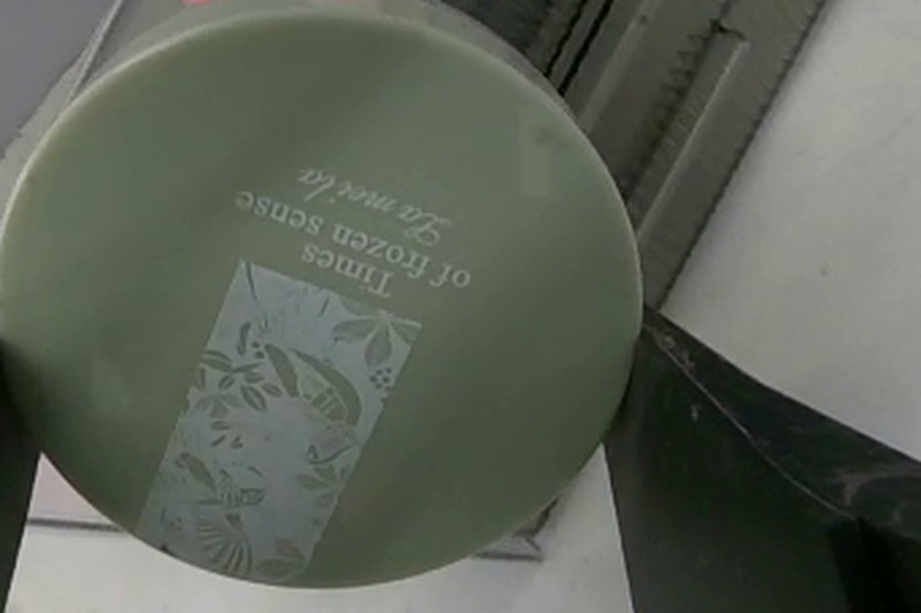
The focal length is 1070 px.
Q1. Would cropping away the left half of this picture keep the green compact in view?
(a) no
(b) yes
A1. (a)

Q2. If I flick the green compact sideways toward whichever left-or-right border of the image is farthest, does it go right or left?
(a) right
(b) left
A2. (a)

